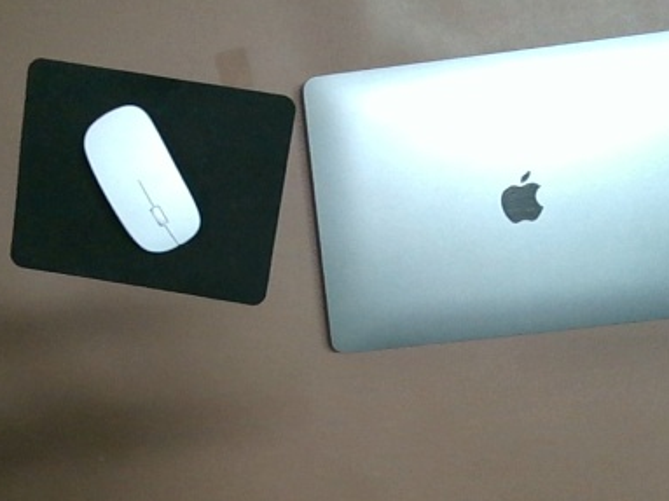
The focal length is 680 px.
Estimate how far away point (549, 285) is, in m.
0.517
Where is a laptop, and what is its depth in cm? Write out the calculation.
Location: (531, 189)
Edges: (512, 51), (543, 330)
Span in pixels = sqrt((543 - 512)**2 + (330 - 51)**2) = 281 px
True span ~ 21.1 cm
Distance = focal length * true span / span in pixels = 680 * 21.1 / 281 = 51.1 cm
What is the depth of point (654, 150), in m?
0.495
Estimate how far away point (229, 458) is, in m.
0.563
